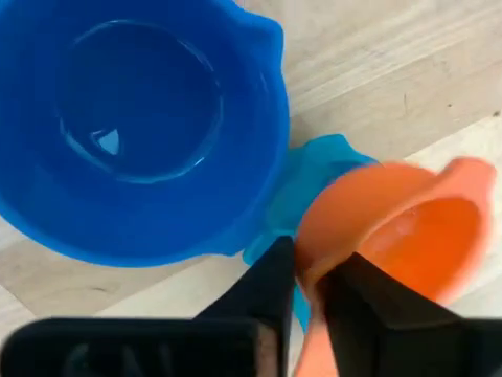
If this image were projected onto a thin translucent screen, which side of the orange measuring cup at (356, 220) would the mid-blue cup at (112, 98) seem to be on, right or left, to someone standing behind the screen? Right.
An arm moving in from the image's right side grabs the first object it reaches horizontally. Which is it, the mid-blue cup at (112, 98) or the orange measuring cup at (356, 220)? The orange measuring cup.
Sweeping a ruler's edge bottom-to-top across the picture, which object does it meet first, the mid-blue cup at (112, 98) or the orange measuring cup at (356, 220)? The orange measuring cup.
